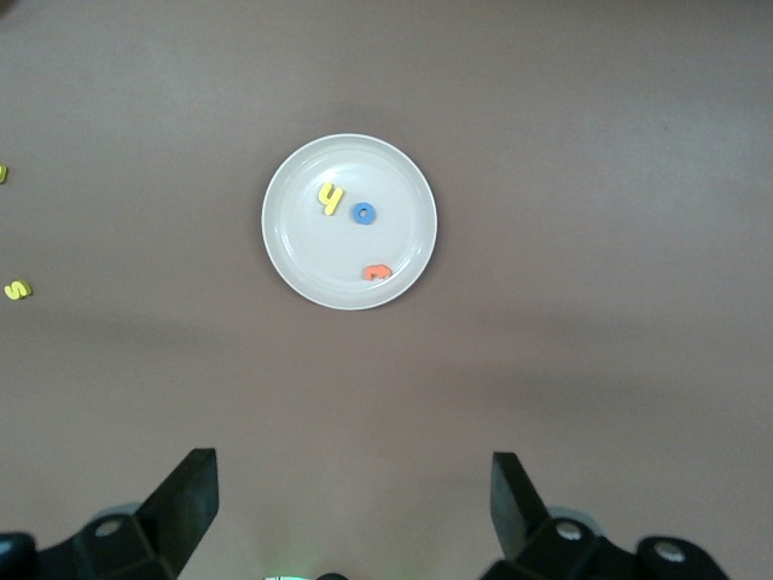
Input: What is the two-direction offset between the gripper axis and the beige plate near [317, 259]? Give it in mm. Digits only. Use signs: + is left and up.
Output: (72, 53)
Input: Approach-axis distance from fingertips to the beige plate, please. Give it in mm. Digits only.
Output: 403
